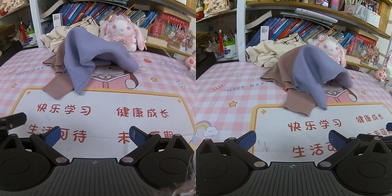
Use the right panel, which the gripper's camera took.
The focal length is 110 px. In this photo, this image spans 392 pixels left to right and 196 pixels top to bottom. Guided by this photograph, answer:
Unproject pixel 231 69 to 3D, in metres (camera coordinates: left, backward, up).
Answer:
(0.294, -0.459, 0.139)

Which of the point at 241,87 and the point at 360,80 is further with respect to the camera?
the point at 360,80

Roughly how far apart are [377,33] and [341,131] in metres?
0.771

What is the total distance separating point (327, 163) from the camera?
58 mm

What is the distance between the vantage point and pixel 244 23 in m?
0.418

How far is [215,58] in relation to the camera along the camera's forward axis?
1.743 ft

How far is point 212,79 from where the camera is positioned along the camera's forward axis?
1.239 feet

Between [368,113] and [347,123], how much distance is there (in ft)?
0.377

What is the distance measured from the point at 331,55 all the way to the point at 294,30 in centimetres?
24.5

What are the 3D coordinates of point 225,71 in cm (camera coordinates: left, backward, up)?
(31.2, -44.0, 12.6)

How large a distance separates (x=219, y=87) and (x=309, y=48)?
1.098ft

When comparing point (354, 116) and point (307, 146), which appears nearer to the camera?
point (307, 146)

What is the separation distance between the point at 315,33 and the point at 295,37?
0.121 m

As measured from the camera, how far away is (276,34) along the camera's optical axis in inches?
21.71

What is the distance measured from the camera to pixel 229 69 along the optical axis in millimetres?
451

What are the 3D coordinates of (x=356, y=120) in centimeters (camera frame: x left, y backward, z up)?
(-18.0, -28.5, -6.3)

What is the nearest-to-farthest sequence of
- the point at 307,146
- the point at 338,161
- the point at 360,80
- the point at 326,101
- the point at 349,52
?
the point at 338,161 → the point at 307,146 → the point at 326,101 → the point at 360,80 → the point at 349,52

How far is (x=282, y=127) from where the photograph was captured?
0.800 ft

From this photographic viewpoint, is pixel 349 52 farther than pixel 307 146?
Yes

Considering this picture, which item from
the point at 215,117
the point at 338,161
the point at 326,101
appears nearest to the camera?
the point at 338,161

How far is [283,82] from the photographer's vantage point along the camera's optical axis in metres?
0.361

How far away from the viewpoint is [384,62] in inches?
23.18

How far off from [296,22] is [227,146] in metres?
0.646
